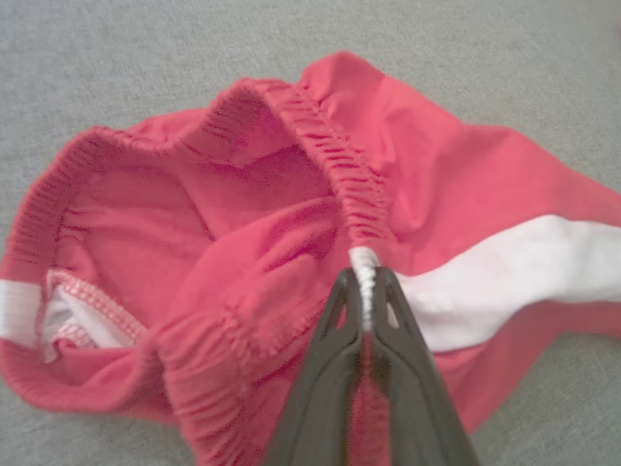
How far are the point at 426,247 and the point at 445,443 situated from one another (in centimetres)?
6.7

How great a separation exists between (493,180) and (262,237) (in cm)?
7.4

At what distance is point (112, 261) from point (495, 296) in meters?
0.13

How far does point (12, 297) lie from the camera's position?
0.422 feet

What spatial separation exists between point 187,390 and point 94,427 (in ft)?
0.21

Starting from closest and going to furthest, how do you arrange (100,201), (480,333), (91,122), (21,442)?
(480,333), (21,442), (100,201), (91,122)

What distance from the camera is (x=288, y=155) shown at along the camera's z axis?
0.14 m

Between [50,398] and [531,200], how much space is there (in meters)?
0.15

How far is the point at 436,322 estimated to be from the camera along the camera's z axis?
0.10m

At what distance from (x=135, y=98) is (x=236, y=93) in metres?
0.09

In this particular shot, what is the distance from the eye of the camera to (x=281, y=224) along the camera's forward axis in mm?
123

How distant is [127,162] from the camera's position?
0.490ft

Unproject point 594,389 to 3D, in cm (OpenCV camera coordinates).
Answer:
(14.0, 7.8, 16.7)

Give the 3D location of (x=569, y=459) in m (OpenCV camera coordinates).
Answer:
(0.117, 0.103, 0.153)

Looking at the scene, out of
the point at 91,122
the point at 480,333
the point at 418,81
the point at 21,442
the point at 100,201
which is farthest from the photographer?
the point at 418,81

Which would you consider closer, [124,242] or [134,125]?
[124,242]

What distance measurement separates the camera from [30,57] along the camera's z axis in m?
0.19

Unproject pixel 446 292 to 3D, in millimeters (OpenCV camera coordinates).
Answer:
(37, 16, 101)

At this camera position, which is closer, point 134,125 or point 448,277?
point 448,277

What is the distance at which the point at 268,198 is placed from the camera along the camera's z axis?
0.15 meters

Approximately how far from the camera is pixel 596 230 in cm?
11.1

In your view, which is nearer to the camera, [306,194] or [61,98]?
[306,194]

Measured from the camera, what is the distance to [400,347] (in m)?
0.07
